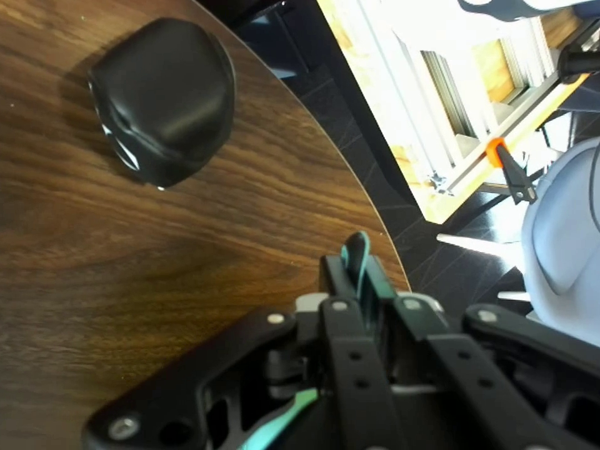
I need to know which is nearer the camera, point <419, 411> or point <56, 39>. Answer: Between point <419, 411> and point <56, 39>, the one that comes first in depth is point <419, 411>.
whats closer to the camera point <535, 283> or point <274, 145> Answer: Out of point <535, 283> and point <274, 145>, closest to the camera is point <274, 145>.
Let me know the depth of point <567, 121>. I need it in inches. Answer: The camera is separated from point <567, 121> by 82.2 inches.
Distance from camera to point <409, 390>: does it exceed 5 inches? Answer: no
Using depth, how far is point <56, 39> from point <419, 411> in inches? Answer: The 3D distance between point <56, 39> and point <419, 411> comes to 7.2 inches.
Distance between point <409, 390> and point <535, 283> please
I need it in inches. Answer: The real-world distance between point <409, 390> and point <535, 283> is approximately 71.3 inches.
Say the depth of point <27, 382>. I need it in inches. Answer: From where the picture was taken, point <27, 382> is about 7.7 inches away.
